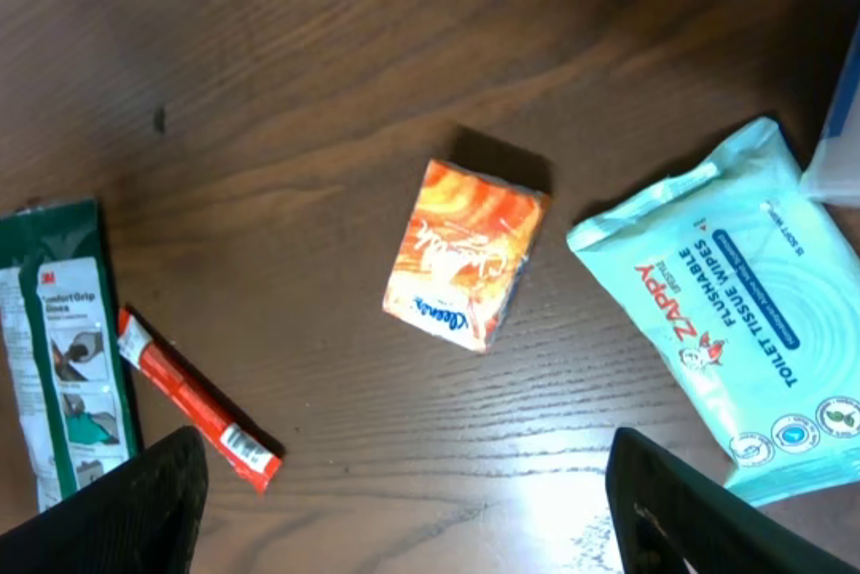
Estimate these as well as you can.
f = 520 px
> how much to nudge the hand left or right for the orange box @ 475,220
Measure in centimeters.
3.0 cm to the right.
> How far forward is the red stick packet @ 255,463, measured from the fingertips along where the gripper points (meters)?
0.173 m.
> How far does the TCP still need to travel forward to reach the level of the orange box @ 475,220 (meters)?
0.136 m.
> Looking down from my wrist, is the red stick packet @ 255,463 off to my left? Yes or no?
Yes.
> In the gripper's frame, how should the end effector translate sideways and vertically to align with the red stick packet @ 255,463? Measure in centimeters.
9.1 cm to the left; 16.2 cm down.
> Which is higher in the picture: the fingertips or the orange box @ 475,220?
The orange box @ 475,220.
